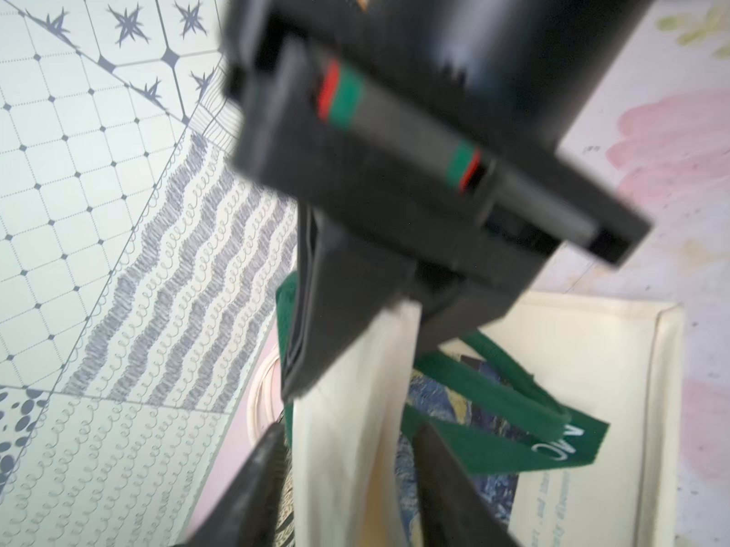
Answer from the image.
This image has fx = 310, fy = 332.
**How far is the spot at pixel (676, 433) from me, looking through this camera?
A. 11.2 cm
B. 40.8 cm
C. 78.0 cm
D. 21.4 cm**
D.

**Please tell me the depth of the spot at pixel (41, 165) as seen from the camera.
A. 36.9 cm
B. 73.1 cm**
A.

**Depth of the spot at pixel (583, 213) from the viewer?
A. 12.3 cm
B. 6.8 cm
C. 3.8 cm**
B.

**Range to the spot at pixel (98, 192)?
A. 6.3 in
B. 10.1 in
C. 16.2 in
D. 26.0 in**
C.

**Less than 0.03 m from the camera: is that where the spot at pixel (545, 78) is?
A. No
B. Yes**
A.

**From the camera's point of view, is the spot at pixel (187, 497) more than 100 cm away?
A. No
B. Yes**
A.

